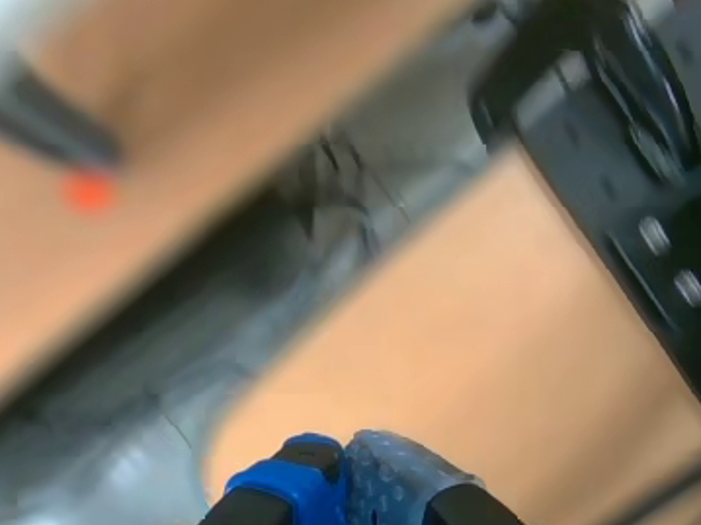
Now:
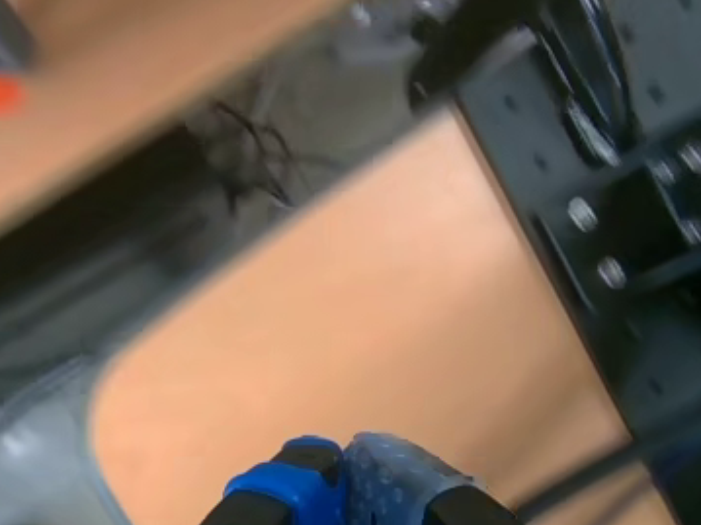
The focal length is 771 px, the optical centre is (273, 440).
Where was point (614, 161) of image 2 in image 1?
[680, 180]
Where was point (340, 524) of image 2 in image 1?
on the gripper
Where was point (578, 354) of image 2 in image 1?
[664, 366]
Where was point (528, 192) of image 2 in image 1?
[597, 217]
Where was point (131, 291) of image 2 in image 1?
[225, 323]
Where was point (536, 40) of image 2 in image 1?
[591, 70]
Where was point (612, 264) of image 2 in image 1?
[689, 278]
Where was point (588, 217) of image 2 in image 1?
[661, 239]
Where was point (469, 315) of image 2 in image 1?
[551, 341]
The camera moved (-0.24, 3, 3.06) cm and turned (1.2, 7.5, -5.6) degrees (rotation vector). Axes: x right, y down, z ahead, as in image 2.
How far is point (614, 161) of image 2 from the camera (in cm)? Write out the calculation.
Same point in image 1: (680, 180)
Lens distortion: small
Corrected for the turn = (680, 180) rotated by (-1.2, -7.5, 5.6) degrees = (577, 246)
Parallax in y = 246 − 161 = 85 px
Pixels from centre = 246 − 440 = -194 px
Depth = (focal length × move down − pixels from centre × move ahead) ÷ parallax = (771 × 3 − (-194) × 3.06) ÷ 85 = (2313 − (-593.64)) ÷ 85 = 2906.64 ÷ 85 = 34.2 cm
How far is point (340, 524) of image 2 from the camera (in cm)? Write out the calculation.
Same point in image 1: it moves with the camera, so can't triangulate
Depth ≈ 13.0 cm
